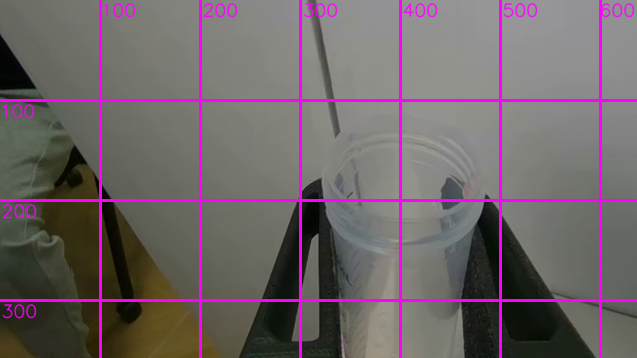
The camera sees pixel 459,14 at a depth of 257 millimetres.
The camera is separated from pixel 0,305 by 945 millimetres.
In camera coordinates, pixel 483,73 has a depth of 271 millimetres.
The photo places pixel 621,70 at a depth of 229 millimetres.
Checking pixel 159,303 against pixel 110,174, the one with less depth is pixel 110,174.
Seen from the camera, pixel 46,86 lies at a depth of 603 millimetres.
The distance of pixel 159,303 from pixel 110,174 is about 876 millimetres.
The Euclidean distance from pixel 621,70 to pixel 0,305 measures 1079 millimetres.
